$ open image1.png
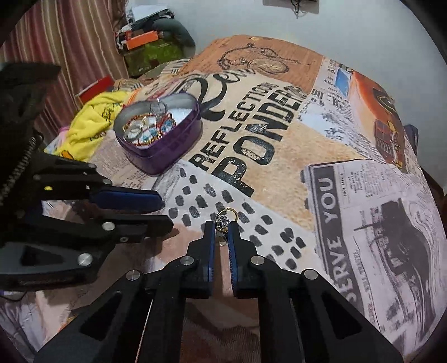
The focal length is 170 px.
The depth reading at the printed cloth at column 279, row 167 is 6.1 inches.
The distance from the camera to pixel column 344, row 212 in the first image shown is 5.1 inches.
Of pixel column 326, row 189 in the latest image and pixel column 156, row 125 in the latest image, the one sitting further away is pixel column 156, row 125 in the latest image.
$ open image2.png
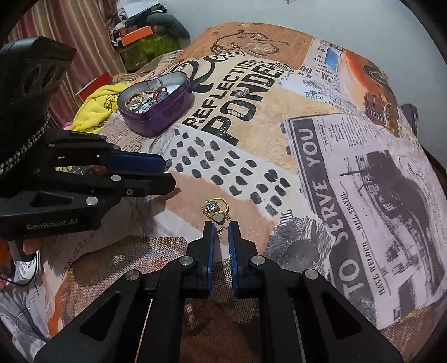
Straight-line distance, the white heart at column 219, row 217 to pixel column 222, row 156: 2.3 inches.
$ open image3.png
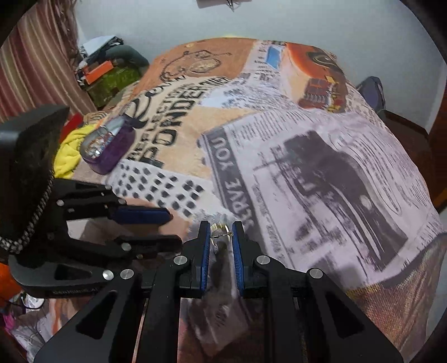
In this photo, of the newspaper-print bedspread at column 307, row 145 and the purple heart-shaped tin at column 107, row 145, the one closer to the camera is the newspaper-print bedspread.
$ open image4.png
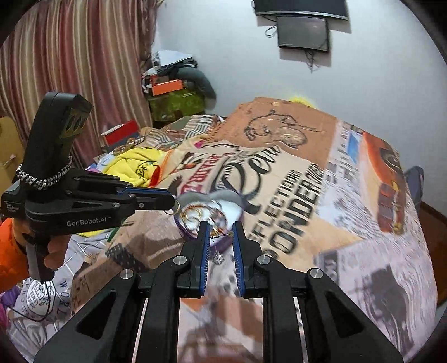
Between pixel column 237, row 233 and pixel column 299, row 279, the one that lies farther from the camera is pixel column 237, row 233.
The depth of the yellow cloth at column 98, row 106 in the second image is 16.2 inches.
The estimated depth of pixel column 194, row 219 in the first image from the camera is 5.5 inches.
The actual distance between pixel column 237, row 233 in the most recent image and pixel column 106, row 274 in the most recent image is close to 9.0 inches.
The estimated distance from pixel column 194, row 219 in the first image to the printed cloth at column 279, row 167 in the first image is 3.6 inches.
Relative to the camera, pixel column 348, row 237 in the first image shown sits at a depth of 4.8 inches.
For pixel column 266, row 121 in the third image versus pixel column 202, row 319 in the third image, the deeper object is pixel column 266, row 121 in the third image.
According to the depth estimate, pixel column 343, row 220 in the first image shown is 5.1 inches from the camera.
